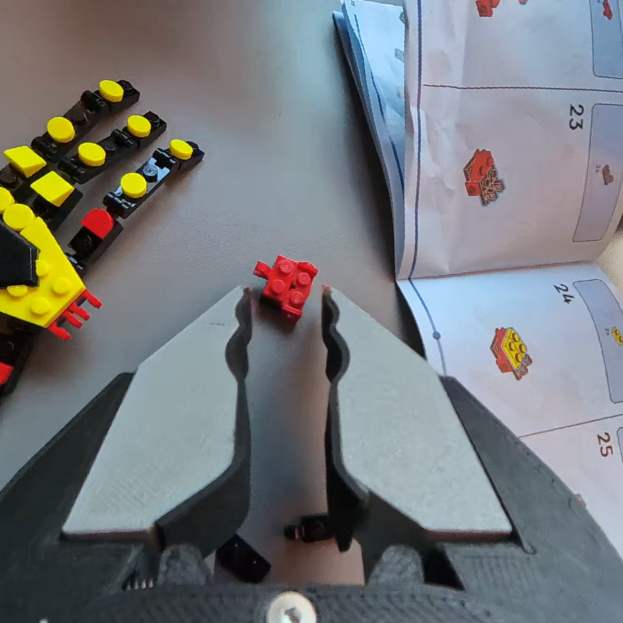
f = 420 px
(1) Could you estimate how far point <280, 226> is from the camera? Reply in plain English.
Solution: 16.6 cm from the camera.
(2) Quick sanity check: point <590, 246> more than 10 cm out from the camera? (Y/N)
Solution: Y.
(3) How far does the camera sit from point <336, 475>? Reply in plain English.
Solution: The camera is 7.3 cm from point <336, 475>.
